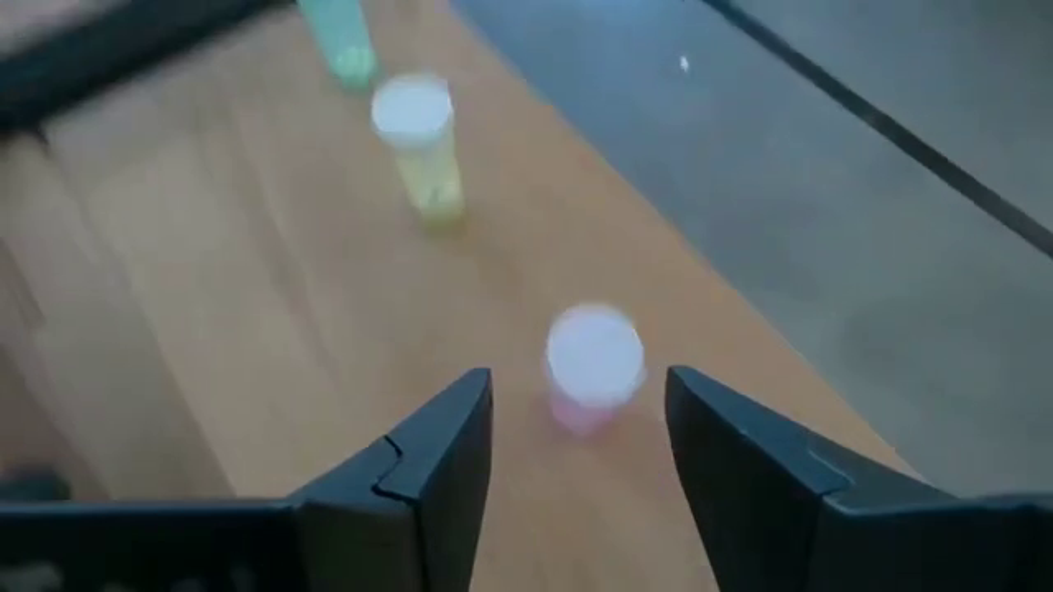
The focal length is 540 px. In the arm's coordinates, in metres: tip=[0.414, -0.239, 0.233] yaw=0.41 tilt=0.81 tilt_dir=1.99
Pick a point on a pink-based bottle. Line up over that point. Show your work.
Pink-based bottle: at (588, 369)
Going straight down, the gripper lands at: (568, 461)
Offset right in the picture ≈ 0.003 m
Offset up in the picture ≈ 0.014 m
Picture right, in the arm's axes = (cos(yaw), sin(yaw)) = (cos(0.41), sin(0.41)) = (0.917, 0.399)
Picture up, in the arm's axes = (-sin(yaw), cos(yaw)) = (-0.399, 0.917)
Move = offset right × picture right + offset up × picture up = 0.003 × (0.917, 0.399) + 0.014 × (-0.399, 0.917) = (-0.003, 0.014) m
New position = tip + move = (0.414, -0.239) + (-0.003, 0.014) = (0.411, -0.225) m
Length of the move = √((-0.003)² + 0.014²) = 0.014 m
Lined up to begin with (within 0.02 m)? 0.014 < 0.02, so yes
